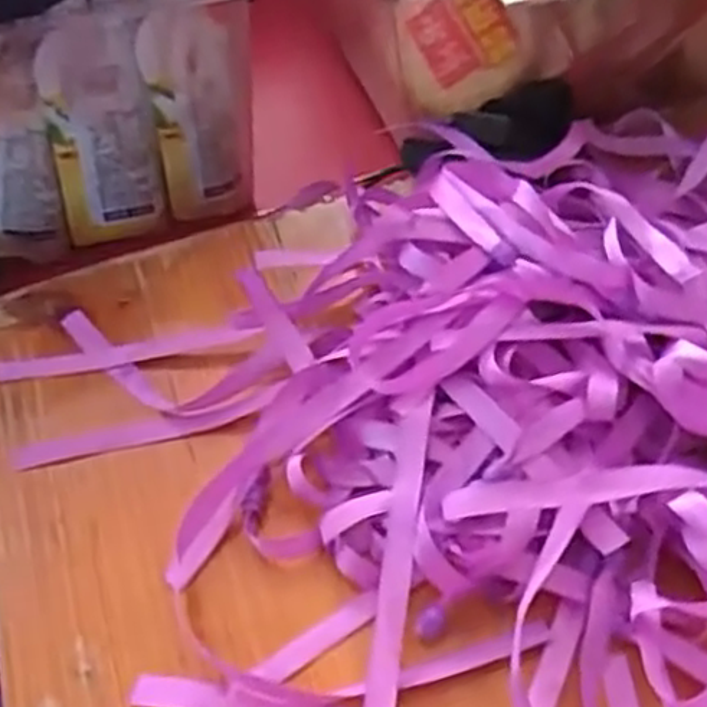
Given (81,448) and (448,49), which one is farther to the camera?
(448,49)

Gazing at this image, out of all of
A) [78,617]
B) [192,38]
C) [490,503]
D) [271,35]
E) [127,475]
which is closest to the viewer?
[490,503]

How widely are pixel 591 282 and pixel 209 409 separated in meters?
0.158

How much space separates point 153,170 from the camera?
491 mm

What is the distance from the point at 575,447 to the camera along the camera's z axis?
1.081ft

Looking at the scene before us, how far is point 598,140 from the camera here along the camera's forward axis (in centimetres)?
45.7

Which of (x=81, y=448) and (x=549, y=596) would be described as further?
(x=81, y=448)

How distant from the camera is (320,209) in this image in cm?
46.8

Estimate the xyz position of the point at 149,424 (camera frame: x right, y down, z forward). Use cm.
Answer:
(-8.0, 2.8, 38.5)

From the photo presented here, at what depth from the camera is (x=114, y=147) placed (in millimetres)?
476

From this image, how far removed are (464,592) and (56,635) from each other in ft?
0.458

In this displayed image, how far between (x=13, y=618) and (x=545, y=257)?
0.751 feet

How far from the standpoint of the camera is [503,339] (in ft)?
1.105

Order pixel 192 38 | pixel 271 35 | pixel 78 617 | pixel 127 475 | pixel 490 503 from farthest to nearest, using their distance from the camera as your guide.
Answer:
pixel 271 35
pixel 192 38
pixel 127 475
pixel 78 617
pixel 490 503

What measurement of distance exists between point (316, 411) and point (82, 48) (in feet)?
0.715

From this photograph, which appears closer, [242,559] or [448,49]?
[242,559]

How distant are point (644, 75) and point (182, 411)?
320 mm

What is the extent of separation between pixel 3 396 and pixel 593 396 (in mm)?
246

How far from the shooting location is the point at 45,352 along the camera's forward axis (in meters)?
0.419

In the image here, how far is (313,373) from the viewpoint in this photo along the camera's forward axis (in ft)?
1.177

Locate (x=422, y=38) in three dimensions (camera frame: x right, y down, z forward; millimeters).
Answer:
(37, -167, 496)

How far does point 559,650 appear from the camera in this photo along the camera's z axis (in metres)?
0.304

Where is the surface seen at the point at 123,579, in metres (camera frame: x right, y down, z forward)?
(-0.080, 0.079, 0.342)
